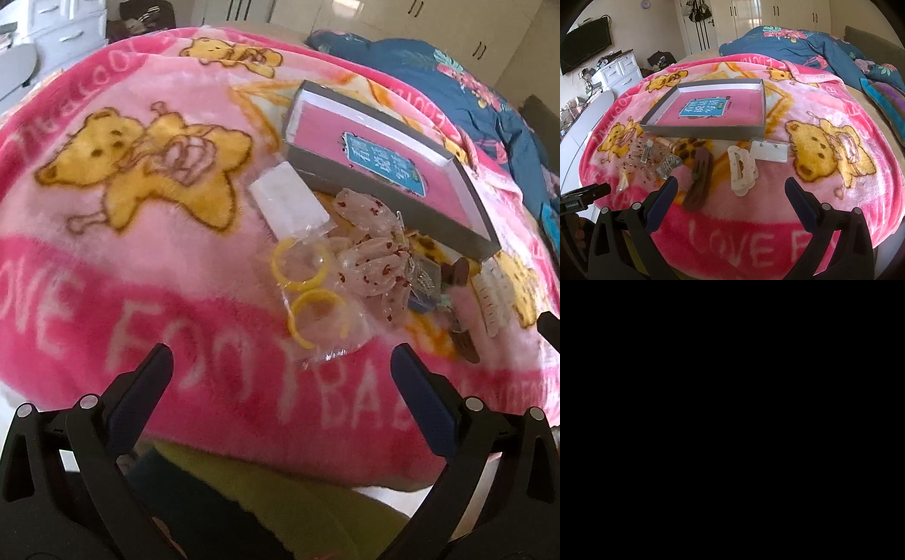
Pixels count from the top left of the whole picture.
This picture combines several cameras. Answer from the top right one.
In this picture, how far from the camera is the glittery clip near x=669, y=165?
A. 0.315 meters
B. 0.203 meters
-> B
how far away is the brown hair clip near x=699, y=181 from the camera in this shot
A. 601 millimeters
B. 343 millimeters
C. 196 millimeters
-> C
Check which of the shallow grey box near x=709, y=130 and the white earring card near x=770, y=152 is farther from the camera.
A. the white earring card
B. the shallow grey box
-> B
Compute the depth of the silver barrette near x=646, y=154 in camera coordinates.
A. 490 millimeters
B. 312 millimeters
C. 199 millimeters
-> C
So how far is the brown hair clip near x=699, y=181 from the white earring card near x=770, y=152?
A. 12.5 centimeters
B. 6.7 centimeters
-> A
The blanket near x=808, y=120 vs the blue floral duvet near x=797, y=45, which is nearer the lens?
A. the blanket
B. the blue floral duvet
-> A
